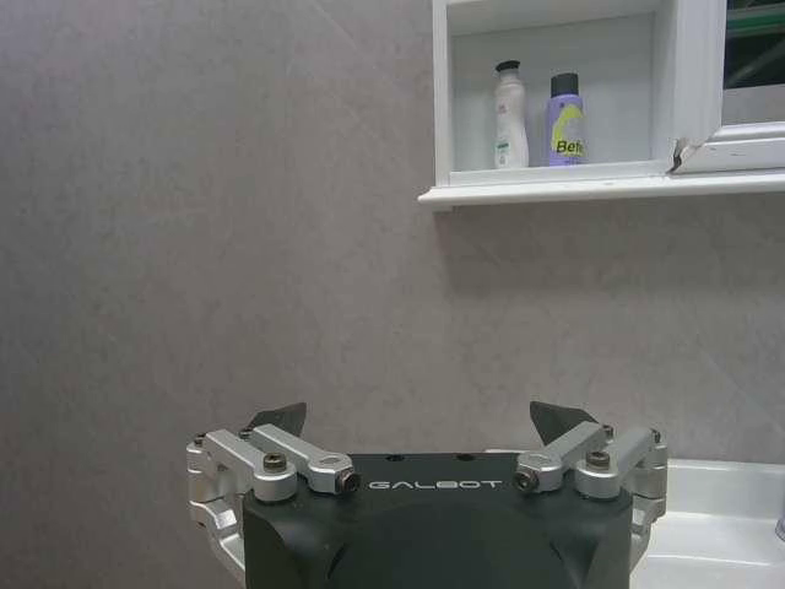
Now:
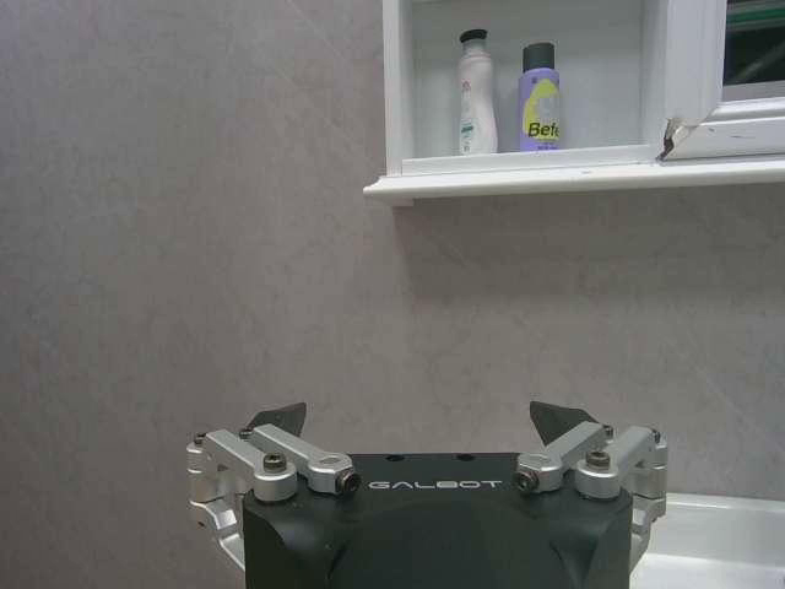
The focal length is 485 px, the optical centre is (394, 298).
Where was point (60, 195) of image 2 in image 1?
[127, 202]
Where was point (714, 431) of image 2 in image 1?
[715, 405]
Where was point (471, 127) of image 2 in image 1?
[506, 144]
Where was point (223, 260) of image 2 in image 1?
[279, 260]
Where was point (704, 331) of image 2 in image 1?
[707, 319]
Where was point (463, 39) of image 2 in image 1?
[499, 69]
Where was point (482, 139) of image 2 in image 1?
[516, 154]
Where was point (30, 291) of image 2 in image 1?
[97, 288]
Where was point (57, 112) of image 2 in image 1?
[125, 127]
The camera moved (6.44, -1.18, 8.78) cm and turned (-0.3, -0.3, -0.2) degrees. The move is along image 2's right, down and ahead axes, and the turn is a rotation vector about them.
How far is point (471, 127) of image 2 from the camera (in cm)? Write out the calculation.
In image 1: (506, 144)
Lens distortion: small
Without the rotation = (506, 144) rotated by (0.3, 0.3, 0.2) degrees = (509, 141)
Shift in x = 509 - 471 = 38 px
Pixels from centre = 509 - 394 = 115 px
Depth = (focal length × move right - pixels from centre × move ahead) / shift = (485 × 6.44 - 115 × 8.78) / 38 = (3123.4 - 1009.7) / 38 = 2113.7 / 38 = 55.6 cm
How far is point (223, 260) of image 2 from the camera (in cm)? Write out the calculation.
In image 1: (279, 260)
Lens distortion: small
Without the rotation = (279, 260) rotated by (0.3, 0.3, 0.2) degrees = (282, 257)
Shift in x = 282 - 223 = 59 px
Pixels from centre = 282 - 394 = -112 px
Depth = (focal length × move right - pixels from centre × move ahead) / shift = (485 × 6.44 - (-112) × 8.78) / 59 = (3123.4 - (-983.36)) / 59 = 4106.76 / 59 = 69.6 cm
